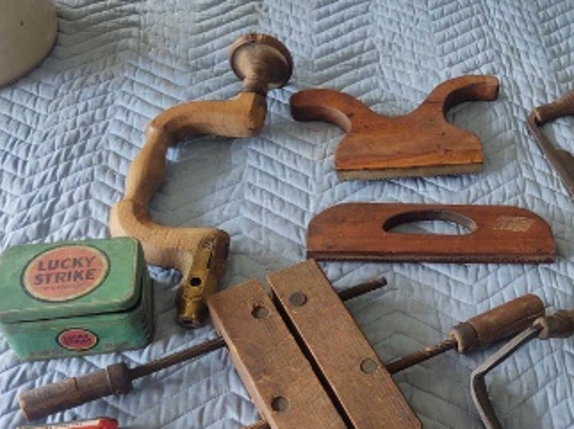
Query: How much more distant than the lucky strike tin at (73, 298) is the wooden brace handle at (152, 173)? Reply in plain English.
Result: Depth difference is 6.0 inches.
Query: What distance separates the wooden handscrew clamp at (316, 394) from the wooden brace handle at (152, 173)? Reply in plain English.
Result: That's roughly 11.0 inches.
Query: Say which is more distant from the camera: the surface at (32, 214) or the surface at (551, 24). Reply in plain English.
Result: The surface at (551, 24) lies farther out.
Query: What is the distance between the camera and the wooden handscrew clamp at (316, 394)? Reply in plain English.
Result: About 38.5 inches from the camera.
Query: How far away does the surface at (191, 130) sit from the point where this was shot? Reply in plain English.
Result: That's 45.9 inches.
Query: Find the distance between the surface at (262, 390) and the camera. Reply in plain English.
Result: Estimated at 38.6 inches.
